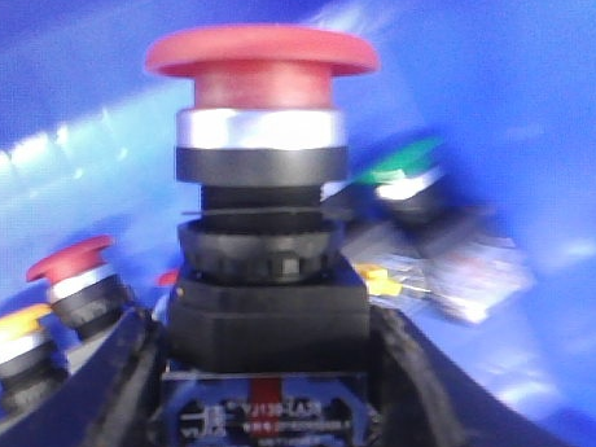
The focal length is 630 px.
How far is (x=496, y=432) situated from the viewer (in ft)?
0.255

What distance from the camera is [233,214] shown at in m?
0.105

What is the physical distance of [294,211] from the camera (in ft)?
0.349

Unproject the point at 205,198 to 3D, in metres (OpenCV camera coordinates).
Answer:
(-0.016, -0.004, 0.108)

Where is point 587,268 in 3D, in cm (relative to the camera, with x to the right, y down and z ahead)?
(10.5, 1.6, 23.9)

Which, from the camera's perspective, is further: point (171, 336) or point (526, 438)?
point (171, 336)

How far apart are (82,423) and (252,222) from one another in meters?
0.042

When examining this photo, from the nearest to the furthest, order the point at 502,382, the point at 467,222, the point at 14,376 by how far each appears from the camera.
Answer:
the point at 14,376 → the point at 467,222 → the point at 502,382

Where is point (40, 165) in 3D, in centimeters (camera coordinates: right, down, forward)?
(-11.8, -2.7, 28.5)

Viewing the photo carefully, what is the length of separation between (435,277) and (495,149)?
5.8cm

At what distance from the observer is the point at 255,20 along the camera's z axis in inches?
12.20

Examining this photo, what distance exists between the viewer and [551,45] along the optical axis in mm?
203

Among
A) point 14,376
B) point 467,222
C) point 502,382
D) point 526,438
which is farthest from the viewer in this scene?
point 502,382

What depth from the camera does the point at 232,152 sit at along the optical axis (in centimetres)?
9.9

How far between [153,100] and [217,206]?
0.676ft

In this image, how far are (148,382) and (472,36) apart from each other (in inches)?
7.44

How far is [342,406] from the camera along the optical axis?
10.4 centimetres

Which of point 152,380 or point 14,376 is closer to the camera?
point 152,380

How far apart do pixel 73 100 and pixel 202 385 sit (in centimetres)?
22.6

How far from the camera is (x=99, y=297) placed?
0.255 metres

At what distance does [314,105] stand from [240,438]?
5.5 cm

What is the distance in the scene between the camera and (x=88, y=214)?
0.937 feet

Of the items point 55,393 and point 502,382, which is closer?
point 55,393
